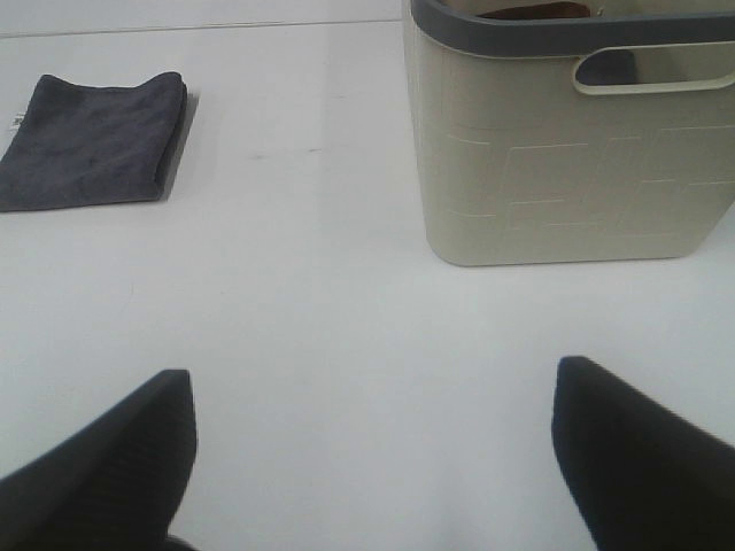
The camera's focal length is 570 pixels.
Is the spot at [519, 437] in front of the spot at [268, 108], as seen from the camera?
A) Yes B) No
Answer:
A
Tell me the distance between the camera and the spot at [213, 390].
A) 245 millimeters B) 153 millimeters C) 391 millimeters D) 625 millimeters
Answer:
C
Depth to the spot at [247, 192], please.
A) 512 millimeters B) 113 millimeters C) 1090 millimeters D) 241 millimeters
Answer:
A
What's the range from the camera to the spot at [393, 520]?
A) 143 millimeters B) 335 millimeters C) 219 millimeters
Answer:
B
